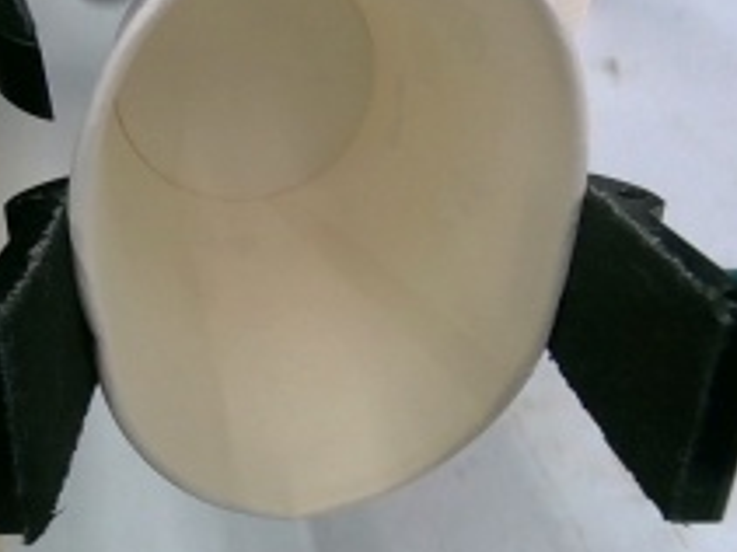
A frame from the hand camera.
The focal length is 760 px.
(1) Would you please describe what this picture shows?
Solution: The picture looks down into an empty, off-white cup held between two dark gripper jaws, with a pale surface behind it.
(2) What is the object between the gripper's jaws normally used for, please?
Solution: Holding drinks.
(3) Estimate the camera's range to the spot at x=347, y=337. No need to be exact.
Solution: around 13 cm
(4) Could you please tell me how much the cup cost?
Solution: I'm sorry, but the cup's price can't be told from this photo.
